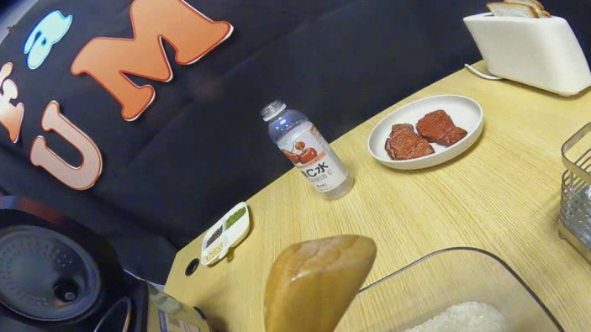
Prompt: Depth-wise, which is further back, the spot at column 305, row 297 or the spot at column 181, row 215?
Response: spot at column 181, row 215

Prompt: Depth reading at the smooth wooden spoon @ column 314, row 300 (centimetres)? Leave out the unit.
Response: 7.2

Prompt: Give the depth of the spot at column 444, row 89 relative to the camera. In centimetres, please. Leave out the unit.
Response: 53.5

Prompt: Distance of the spot at column 162, row 149 from camera < 30 cm?
Response: Nope.

